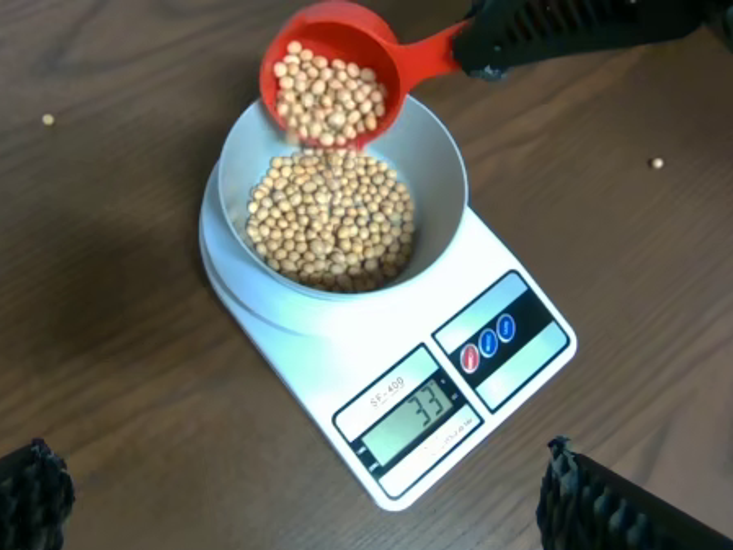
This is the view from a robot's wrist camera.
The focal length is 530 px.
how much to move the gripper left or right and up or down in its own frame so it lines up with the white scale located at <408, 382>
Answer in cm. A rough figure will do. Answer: right: 5 and down: 10
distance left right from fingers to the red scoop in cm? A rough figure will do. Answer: right: 1
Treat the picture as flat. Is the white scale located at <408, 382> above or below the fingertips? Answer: Above
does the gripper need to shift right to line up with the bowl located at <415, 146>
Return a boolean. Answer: True
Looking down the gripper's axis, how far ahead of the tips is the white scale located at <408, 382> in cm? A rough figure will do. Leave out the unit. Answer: 17
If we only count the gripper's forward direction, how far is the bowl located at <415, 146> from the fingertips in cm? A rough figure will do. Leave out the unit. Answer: 22
